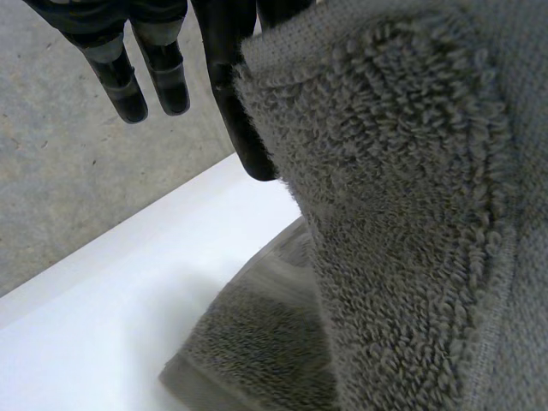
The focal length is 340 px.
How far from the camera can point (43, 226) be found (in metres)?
0.479

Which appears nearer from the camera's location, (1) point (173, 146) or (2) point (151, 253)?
(2) point (151, 253)

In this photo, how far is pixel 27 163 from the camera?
1.506ft

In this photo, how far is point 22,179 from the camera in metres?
0.458

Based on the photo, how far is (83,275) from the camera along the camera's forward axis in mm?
418

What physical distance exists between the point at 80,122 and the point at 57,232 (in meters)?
0.164

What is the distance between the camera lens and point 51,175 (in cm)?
47.7

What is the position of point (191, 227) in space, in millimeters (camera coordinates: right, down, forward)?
(-106, 24, 426)

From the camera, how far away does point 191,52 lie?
0.568m

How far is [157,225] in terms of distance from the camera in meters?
0.471

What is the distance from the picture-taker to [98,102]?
1.635 feet

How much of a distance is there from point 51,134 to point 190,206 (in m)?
0.219

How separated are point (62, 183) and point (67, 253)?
0.340 feet

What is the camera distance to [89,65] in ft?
1.591

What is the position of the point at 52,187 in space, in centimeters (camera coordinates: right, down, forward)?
(-32.0, -2.9, 47.9)

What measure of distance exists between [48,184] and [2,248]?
10.4 cm

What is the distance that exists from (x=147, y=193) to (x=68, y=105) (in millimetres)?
168

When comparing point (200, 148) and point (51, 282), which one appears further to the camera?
point (200, 148)

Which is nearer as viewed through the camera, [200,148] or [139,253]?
[139,253]

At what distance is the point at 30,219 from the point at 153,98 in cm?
25.5

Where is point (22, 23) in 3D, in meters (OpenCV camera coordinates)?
(-0.330, -0.242, 0.437)
